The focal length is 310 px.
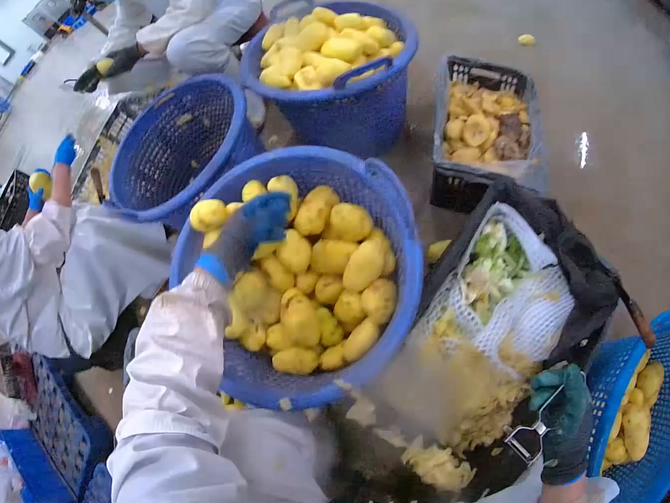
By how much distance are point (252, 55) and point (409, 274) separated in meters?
0.69

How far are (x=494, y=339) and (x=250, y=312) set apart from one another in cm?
47.5

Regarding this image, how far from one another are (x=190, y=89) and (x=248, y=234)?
0.63 metres

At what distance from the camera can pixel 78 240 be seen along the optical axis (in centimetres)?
54.6

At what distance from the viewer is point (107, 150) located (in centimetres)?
93.8

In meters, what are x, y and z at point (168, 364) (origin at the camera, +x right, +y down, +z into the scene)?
(-0.171, 0.116, 0.266)

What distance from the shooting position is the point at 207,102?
0.81m

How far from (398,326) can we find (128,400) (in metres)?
0.37

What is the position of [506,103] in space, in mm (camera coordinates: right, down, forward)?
(486, -413, 678)

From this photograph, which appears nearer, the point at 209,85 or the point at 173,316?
the point at 173,316

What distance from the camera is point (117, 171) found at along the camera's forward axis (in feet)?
2.30

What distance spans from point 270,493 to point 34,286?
2.313 feet

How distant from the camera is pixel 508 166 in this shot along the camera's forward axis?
61.2 cm

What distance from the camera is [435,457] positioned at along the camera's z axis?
0.39m

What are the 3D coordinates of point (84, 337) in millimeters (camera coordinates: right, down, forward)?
(-681, 226, 601)

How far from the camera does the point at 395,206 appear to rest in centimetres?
46.1

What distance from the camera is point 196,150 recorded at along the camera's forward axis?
93.2cm

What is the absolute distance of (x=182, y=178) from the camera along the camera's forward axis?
3.048 feet

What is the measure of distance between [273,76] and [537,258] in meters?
0.67
